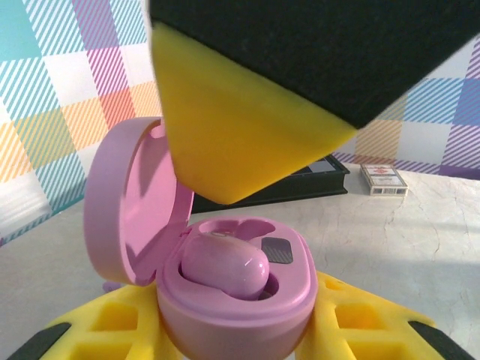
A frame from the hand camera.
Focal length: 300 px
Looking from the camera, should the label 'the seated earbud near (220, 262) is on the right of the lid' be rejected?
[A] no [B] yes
[A]
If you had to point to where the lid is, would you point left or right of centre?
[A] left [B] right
[A]
